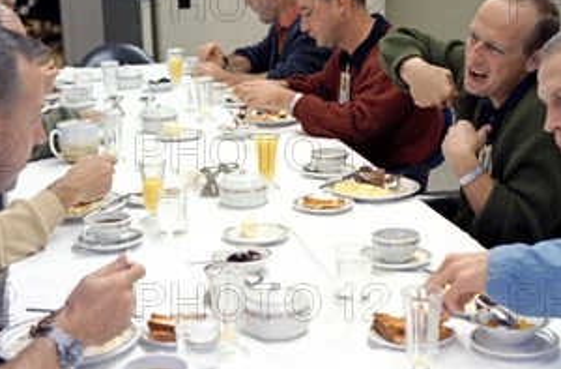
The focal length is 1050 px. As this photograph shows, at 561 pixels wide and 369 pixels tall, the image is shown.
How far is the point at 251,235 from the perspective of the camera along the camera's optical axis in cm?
231

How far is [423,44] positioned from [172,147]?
2.85 ft

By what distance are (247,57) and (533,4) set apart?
111 inches

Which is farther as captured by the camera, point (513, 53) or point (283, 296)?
point (513, 53)

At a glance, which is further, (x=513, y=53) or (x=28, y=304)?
(x=513, y=53)

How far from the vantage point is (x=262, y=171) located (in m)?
2.85

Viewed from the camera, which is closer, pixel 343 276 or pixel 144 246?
pixel 343 276

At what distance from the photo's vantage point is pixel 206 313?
1.78m

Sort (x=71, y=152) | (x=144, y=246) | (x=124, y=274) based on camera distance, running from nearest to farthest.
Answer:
(x=124, y=274), (x=144, y=246), (x=71, y=152)

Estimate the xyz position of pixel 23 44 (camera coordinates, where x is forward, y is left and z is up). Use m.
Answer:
(1.79, 0.43, 0.24)

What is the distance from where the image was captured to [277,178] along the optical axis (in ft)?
9.52

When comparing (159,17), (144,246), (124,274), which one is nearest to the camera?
(124,274)

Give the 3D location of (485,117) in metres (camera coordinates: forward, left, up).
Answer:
(2.84, -0.56, 0.18)

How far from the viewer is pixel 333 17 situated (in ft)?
12.5

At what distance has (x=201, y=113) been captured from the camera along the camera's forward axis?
3817 millimetres

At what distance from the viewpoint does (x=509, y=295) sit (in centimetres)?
163

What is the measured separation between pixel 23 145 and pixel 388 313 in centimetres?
68

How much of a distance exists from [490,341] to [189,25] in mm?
4919

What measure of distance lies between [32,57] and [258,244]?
67cm

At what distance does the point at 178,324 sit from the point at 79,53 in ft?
23.1

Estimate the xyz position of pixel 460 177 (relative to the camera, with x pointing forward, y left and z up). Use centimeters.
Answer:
(261, -45, 2)

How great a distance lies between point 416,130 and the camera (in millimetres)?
3635

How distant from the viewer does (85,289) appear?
1.63 metres
